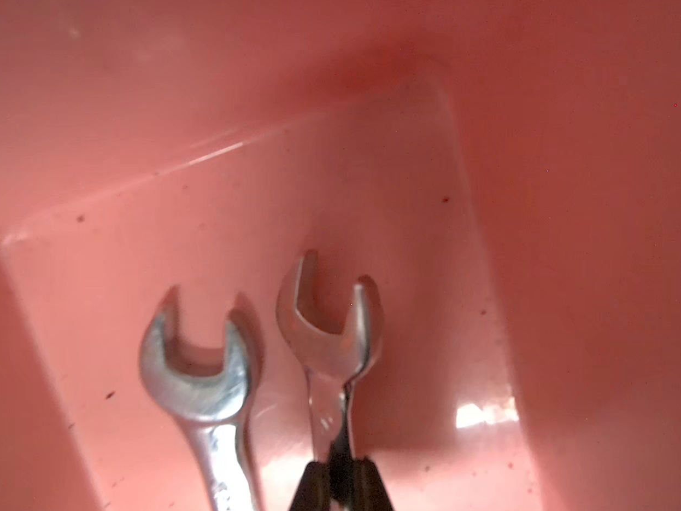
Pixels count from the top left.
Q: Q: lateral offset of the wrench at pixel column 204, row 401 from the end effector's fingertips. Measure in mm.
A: 36 millimeters to the left
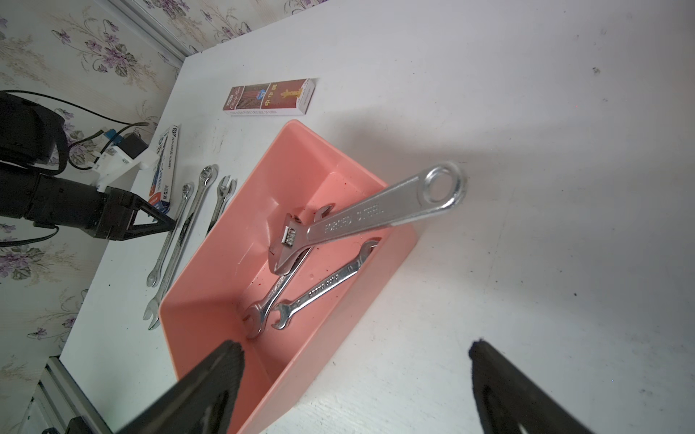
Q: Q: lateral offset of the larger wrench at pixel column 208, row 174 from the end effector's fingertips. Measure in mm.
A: 246 millimeters to the left
